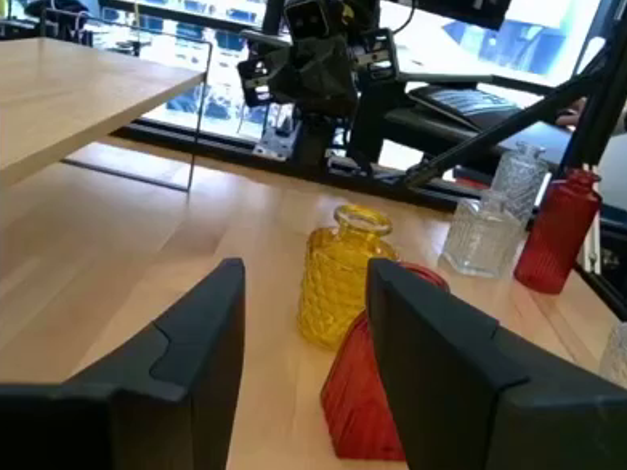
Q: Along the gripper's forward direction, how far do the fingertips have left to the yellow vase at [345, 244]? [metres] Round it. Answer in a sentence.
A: Along the tool axis, the yellow vase at [345, 244] sits beyond the tool tip by 0.24 metres.
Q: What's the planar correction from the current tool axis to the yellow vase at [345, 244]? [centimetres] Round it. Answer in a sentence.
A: To line the gripper up with the yellow vase at [345, 244] in its own frame, it should move 5 centimetres right and 11 centimetres down.
